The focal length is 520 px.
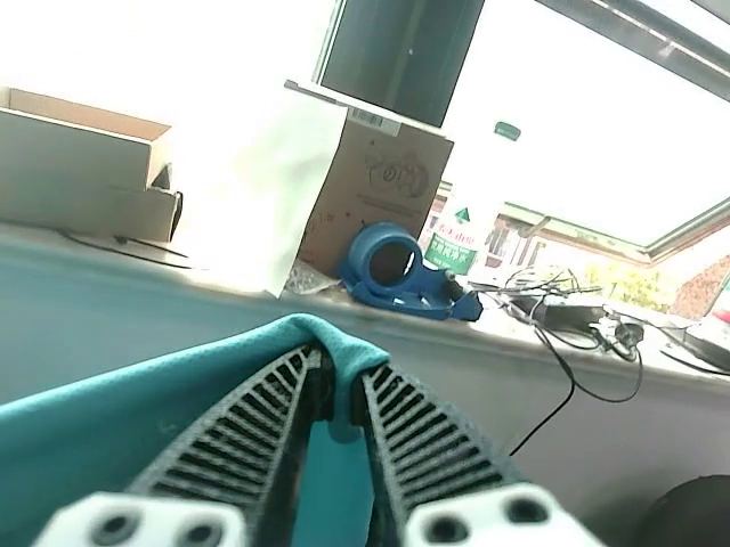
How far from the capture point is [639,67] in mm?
934

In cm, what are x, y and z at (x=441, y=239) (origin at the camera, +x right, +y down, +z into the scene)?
(12.5, -4.1, 79.1)

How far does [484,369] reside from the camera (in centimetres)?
67.9

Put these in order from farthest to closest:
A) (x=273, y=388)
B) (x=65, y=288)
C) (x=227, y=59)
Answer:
(x=227, y=59) → (x=65, y=288) → (x=273, y=388)

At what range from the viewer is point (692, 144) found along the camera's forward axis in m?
1.064

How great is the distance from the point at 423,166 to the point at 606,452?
53.1 cm

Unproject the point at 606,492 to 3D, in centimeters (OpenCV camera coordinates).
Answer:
(39.6, 36.4, 83.8)

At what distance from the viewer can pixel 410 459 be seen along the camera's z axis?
0.304ft

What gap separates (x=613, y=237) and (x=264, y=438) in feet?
3.879

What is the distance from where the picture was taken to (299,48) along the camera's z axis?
2.277 ft

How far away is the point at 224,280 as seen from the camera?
537mm

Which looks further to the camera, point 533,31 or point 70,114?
point 533,31

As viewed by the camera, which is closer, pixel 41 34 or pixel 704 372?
pixel 41 34

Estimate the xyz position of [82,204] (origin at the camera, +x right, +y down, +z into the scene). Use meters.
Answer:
(-0.265, -0.060, 0.497)

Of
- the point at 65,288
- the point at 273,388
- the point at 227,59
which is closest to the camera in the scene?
the point at 273,388

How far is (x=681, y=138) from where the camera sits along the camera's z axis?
41.32 inches

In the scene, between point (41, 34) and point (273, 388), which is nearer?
point (273, 388)

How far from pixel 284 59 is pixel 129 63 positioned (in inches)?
7.55

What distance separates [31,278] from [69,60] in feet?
0.982

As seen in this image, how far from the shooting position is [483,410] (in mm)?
699

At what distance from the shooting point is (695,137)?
3.462 ft

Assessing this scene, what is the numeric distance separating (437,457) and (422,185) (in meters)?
0.615

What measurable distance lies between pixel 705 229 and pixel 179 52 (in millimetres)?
1166
